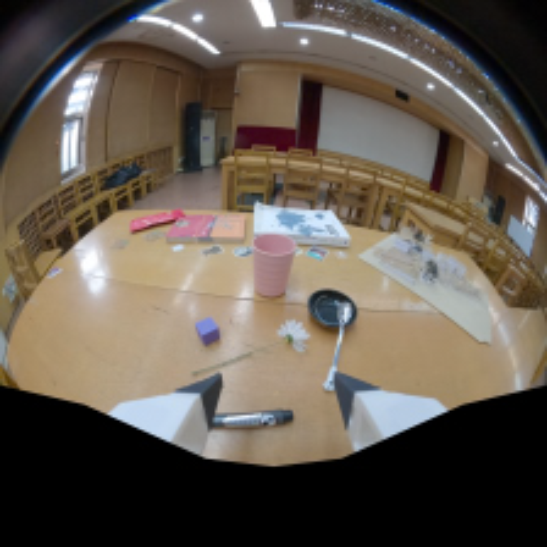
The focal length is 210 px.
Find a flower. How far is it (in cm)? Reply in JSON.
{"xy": [294, 335], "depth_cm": 32.1}
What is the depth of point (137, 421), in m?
0.06
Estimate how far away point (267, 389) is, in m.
0.27
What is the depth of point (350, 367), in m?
0.30
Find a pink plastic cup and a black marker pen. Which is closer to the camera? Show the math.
Pink plastic cup: pixel (269, 260), depth ≈ 36.0 cm
Black marker pen: pixel (262, 418), depth ≈ 21.5 cm
Compare the depths: 21.5 < 36.0
Answer: black marker pen
